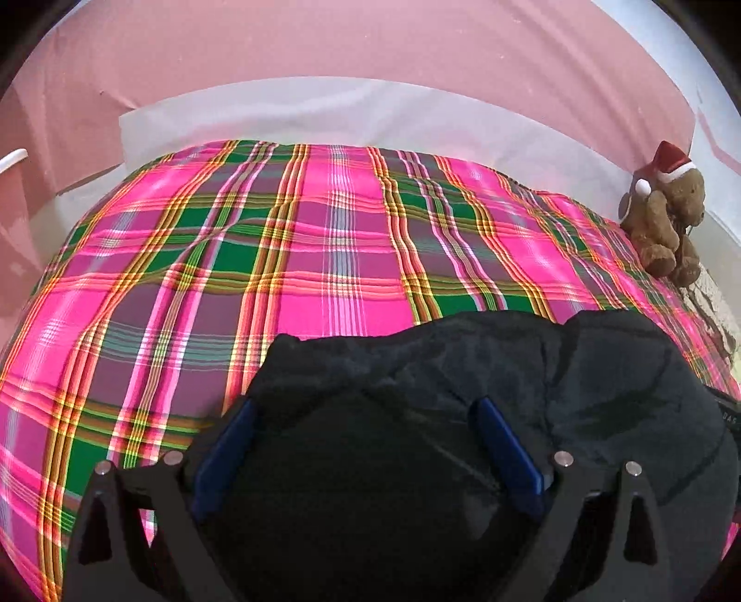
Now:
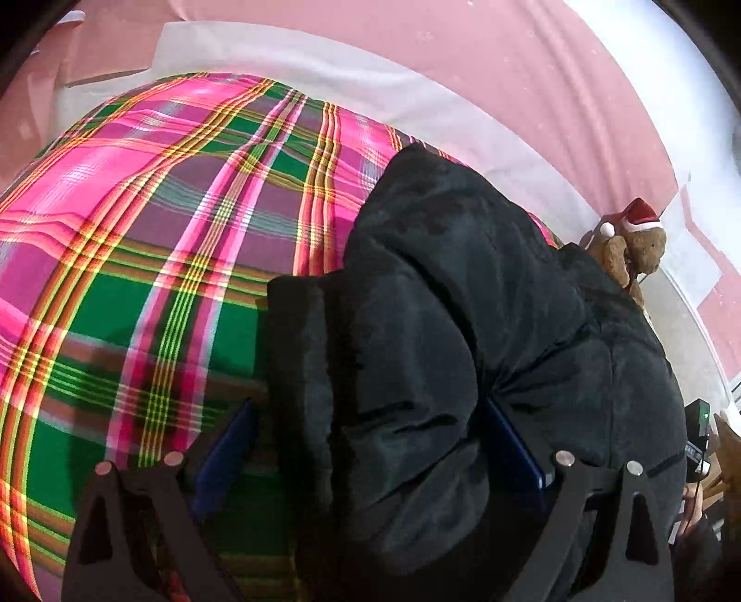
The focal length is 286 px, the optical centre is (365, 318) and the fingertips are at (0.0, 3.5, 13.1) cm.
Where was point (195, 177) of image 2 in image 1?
[135, 313]
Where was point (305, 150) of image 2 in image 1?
[253, 229]
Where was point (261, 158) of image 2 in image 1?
[201, 261]
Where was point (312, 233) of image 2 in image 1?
[248, 350]
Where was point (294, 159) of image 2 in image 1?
[241, 246]
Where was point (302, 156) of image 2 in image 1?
[250, 238]
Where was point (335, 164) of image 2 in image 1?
[292, 231]
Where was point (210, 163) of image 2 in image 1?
[148, 291]
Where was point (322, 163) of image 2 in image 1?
[274, 237]
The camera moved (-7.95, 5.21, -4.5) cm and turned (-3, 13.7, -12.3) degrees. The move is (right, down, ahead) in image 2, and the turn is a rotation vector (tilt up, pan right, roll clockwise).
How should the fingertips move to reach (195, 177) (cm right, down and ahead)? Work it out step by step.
In image 1: (135, 313)
Lens distortion: too large to triangulate
Depth: about 16.5 cm
Right of the camera: about -12.7 cm
Down from the camera: about -10.5 cm
Offset = (right, down, depth) - fingertips = (-12.7, -10.5, 16.5) - (0.0, 3.5, 13.1) = (-12.7, -14.0, 3.4) cm
Between the fingers? no
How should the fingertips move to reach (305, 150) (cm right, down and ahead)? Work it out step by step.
In image 1: (253, 229)
Lens distortion: large, but it has little effect on this depth
With the camera's turn undone = (253, 229) rotated by (3, -13.7, 12.3) degrees = (189, 166)
Disparity in x = 189 - 305 = -116 px
Pixels from centre = 189 - 365 = -176 px
Depth = (focal length * move right - pixels from centre * move ahead) / disparity = (286 * (-7.95) - (-176) * (-4.5)) / (-116) = (-2273.7 - 792) / (-116) = -3065.7 / (-116) = 26.4 cm
Right of the camera: about -6.5 cm
Down from the camera: about -18.0 cm
Offset = (right, down, depth) - fingertips = (-6.5, -18.0, 26.4) - (0.0, 3.5, 13.1) = (-6.5, -21.5, 13.3) cm
Between the fingers? no
